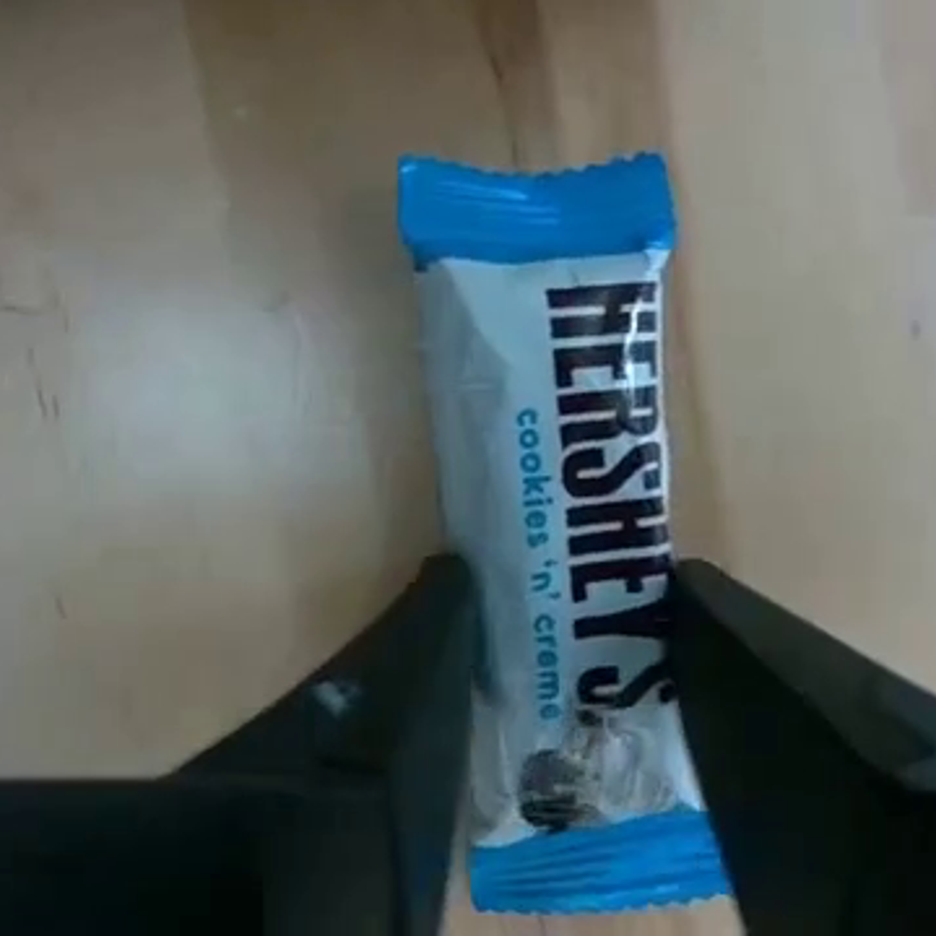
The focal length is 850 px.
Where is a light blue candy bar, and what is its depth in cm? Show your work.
Position in the image: (565, 521)
Edges: (450, 540), (670, 522)
Size in the image = sqrt((670 - 450)**2 + (540 - 522)**2) = 221 px
Physical size ~ 2.3 cm
Distance from the camera = focal length * physical size / size in the image = 850 * 2.3 / 221 = 8.8 cm
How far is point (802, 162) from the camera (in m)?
0.09
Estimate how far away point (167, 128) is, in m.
0.09
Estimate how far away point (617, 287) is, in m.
0.08
